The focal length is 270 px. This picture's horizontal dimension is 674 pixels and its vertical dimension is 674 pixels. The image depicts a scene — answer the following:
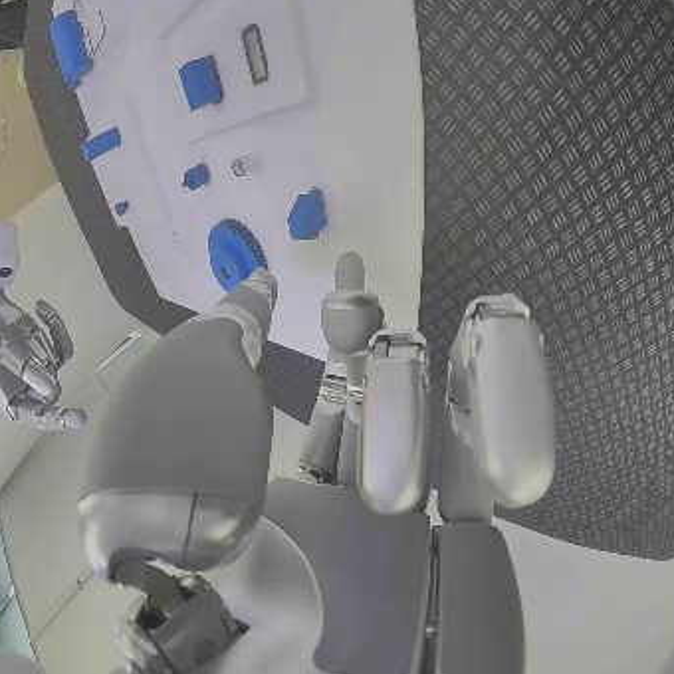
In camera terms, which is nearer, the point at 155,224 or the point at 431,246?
the point at 431,246

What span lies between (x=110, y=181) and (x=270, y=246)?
0.237 m

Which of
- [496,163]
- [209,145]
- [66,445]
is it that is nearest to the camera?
[496,163]

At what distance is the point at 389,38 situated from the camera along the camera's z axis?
3.36 inches

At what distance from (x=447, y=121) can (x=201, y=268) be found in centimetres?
25.0

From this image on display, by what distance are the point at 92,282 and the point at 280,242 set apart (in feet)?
5.068

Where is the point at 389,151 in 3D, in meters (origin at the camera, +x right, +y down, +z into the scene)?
(0.027, -0.070, 0.117)

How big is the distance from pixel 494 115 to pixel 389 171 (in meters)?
0.054

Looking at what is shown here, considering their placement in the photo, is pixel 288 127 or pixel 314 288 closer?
pixel 288 127

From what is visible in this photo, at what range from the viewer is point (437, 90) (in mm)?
95

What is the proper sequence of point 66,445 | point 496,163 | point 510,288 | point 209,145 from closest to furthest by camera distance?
point 496,163
point 510,288
point 209,145
point 66,445

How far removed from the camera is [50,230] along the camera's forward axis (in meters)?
0.802

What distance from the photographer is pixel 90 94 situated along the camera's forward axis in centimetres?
17.1

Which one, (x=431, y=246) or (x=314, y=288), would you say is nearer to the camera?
(x=431, y=246)

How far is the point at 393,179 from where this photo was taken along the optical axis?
125 mm

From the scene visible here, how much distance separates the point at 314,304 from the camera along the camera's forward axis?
0.204 metres

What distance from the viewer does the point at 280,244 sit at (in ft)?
0.607

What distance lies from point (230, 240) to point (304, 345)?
0.316 ft

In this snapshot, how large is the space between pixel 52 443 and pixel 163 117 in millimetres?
1630

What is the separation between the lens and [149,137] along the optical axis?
0.566 feet

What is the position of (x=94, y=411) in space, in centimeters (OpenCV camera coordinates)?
(-121.8, 32.0, 99.2)

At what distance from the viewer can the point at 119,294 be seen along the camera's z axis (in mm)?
517

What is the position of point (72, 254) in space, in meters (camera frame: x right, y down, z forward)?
(-1.347, -0.346, 0.928)
